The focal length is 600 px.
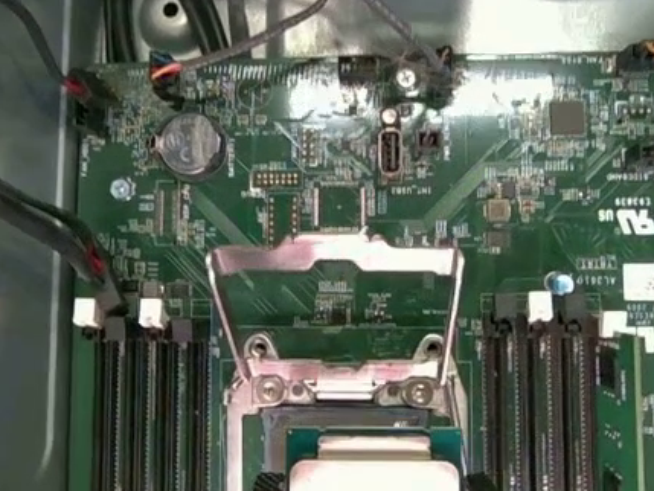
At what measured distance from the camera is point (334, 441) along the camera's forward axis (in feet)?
0.494

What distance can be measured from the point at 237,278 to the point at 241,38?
0.089 m

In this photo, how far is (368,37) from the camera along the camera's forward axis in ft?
0.697

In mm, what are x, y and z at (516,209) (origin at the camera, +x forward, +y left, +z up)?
(193, -61, 12)

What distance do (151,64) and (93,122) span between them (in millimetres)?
31

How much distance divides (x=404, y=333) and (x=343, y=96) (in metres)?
0.080

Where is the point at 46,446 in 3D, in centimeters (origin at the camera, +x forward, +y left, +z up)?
(19.1, 8.8, -6.3)

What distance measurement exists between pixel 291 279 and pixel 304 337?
0.019m

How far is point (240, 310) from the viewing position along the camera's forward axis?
0.197 m

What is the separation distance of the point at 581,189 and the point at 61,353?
0.176m

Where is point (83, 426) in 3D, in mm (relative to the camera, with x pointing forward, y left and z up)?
(196, 78, -58)

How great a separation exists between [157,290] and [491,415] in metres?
0.113

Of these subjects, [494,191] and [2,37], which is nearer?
[2,37]

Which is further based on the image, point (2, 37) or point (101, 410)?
point (101, 410)

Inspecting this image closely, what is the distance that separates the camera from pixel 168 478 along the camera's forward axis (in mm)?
193

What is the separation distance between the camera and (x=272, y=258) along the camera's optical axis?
0.144 metres

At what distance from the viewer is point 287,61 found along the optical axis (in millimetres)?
202

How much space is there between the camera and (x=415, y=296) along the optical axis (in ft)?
0.633

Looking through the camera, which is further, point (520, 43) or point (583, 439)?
point (520, 43)

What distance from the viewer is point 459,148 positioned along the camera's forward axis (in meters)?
0.195

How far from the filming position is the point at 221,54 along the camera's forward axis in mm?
182
